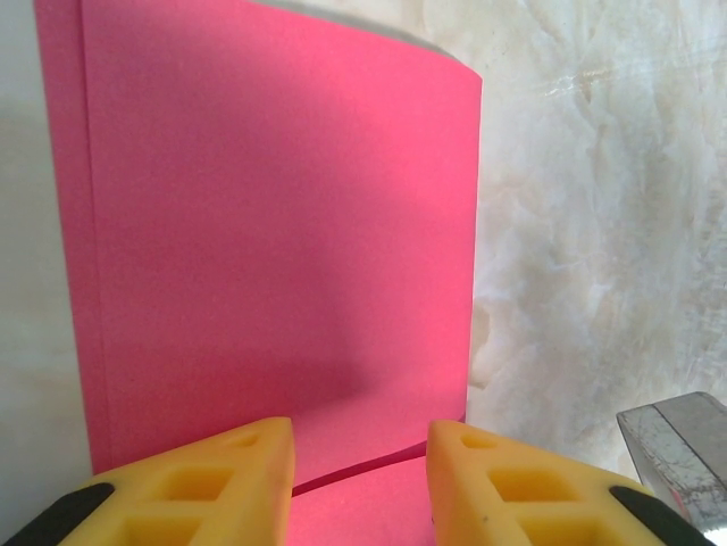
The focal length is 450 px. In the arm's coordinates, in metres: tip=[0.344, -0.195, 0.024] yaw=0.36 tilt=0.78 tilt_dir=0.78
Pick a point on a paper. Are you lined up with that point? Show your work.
Paper: at (273, 228)
Where the gripper would land if lowered vertically: (327, 421)
Gap right in the picture ≈ -0.013 m
Gap up in the picture ≈ 0.044 m
Picture right, in the arm's axes = (cos(yaw), sin(yaw)) = (cos(0.36), sin(0.36)) = (0.936, 0.352)
Picture up, in the arm's axes = (-sin(yaw), cos(yaw)) = (-0.352, 0.936)
Move = gap right × picture right + gap up × picture up = -0.013 × (0.936, 0.352) + 0.044 × (-0.352, 0.936) = (-0.028, 0.037) m
Target = tip + move = (0.344, -0.195) + (-0.028, 0.037) = (0.316, -0.158) m
Distance to move = √((-0.028)² + 0.037²) = 0.046 m
Lined up (within 0.02 m)? 0.046 ≥ 0.02, so no
